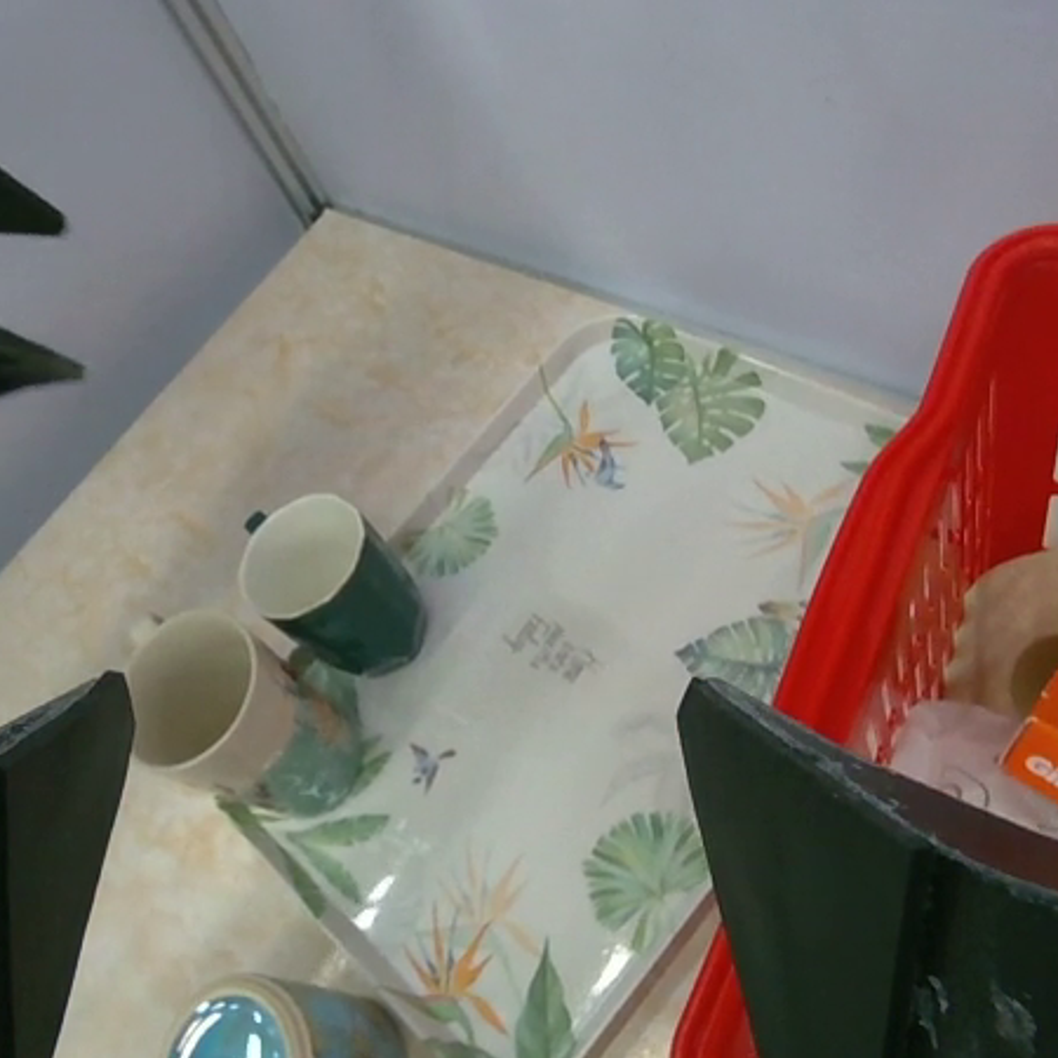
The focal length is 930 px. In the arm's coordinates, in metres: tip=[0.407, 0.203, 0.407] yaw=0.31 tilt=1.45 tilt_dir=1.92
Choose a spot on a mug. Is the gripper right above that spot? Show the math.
Mug: pixel (318, 574)
Where the gripper would land: (690, 1007)
Error right in the picture ~ -0.164 m
Error up in the picture ~ 0.225 m
Picture right, in the arm's axes = (cos(yaw), sin(yaw)) = (cos(0.31), sin(0.31)) = (0.952, 0.305)
Picture up, in the arm's axes = (-sin(yaw), cos(yaw)) = (-0.305, 0.952)
Move = error right * picture right + error up * picture up = -0.164 * (0.952, 0.305) + 0.225 * (-0.305, 0.952) = (-0.225, 0.164) m
New position = tip + move = (0.407, 0.203) + (-0.225, 0.164) = (0.182, 0.367) m
Length of the move = sqrt((-0.225)**2 + 0.164**2) = 0.278 m
Lined up (within 0.02 m)? 0.278 >= 0.02, so no
